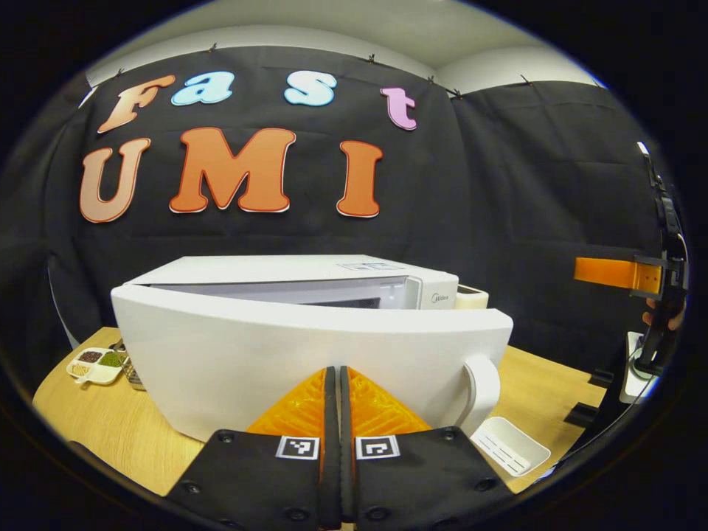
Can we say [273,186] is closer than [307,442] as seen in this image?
No

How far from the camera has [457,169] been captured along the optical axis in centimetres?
94.5

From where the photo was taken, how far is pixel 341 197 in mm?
741

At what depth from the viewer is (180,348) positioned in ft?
0.387

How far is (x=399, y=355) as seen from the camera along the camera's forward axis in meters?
0.137

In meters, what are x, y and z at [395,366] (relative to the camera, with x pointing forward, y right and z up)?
(0.138, 0.028, -0.074)

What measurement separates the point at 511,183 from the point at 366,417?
3.831 feet

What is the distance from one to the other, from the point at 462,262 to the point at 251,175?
92.4 centimetres

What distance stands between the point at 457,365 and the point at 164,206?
76.8 centimetres

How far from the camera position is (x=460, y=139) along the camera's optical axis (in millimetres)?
957

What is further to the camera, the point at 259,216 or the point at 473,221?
the point at 473,221

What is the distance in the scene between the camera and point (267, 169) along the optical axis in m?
0.623

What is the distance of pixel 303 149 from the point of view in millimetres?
660

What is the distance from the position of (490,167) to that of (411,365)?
1.164m

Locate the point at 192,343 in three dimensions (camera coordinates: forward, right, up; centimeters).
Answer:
(11.9, -10.3, -5.8)

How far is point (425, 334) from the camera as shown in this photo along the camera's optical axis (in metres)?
0.137

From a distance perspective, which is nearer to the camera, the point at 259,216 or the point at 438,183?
the point at 259,216
